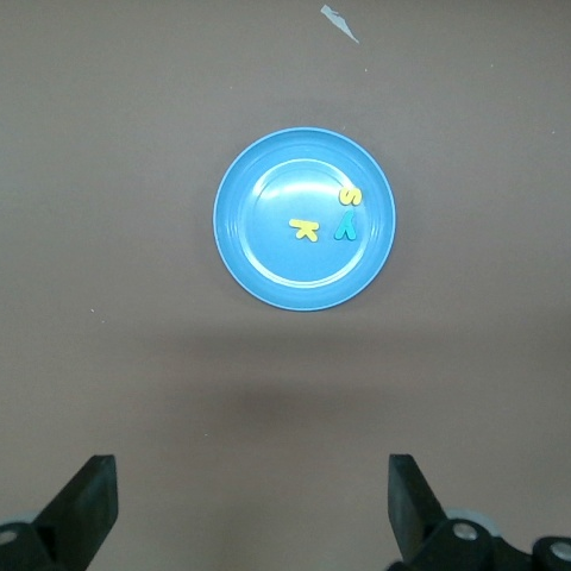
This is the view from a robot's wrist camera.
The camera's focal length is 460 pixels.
To touch the blue plate at pixel 280,255, the robot must shift its gripper 0.2 inches right, 2.8 inches up and 14.3 inches forward.
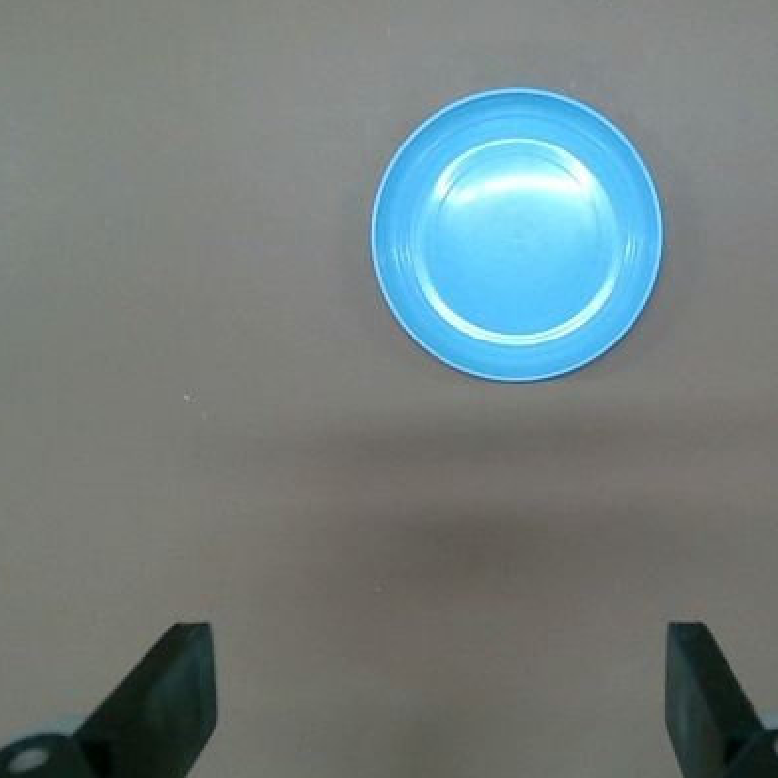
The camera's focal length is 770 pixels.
To touch the blue plate at pixel 517,234, the robot must shift its gripper 1.1 inches right, 4.3 inches up and 15.1 inches forward.
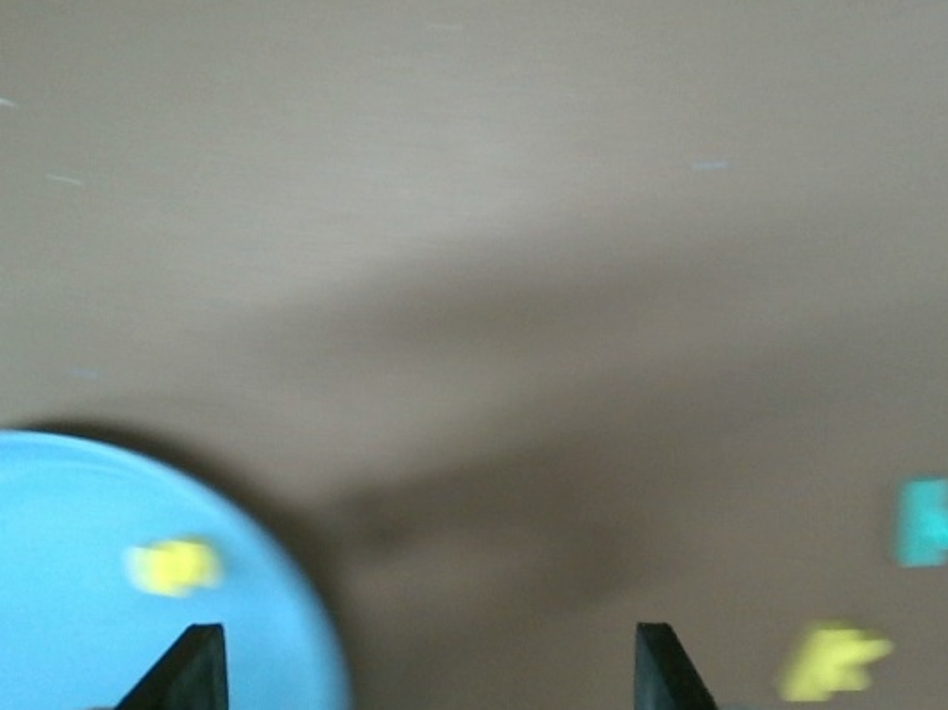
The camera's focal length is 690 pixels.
To touch the blue plate at pixel 8,657, the robot must shift its gripper 6.5 inches left, 2.0 inches down and 3.4 inches forward.
